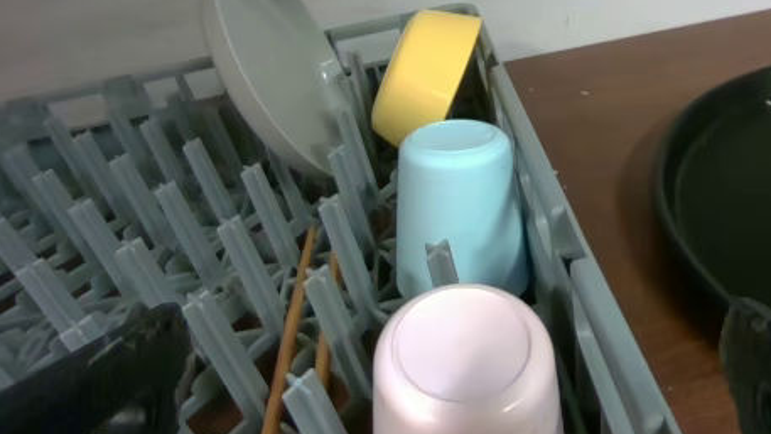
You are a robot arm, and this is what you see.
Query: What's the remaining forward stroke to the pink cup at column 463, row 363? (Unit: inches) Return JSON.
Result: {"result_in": 2.0}
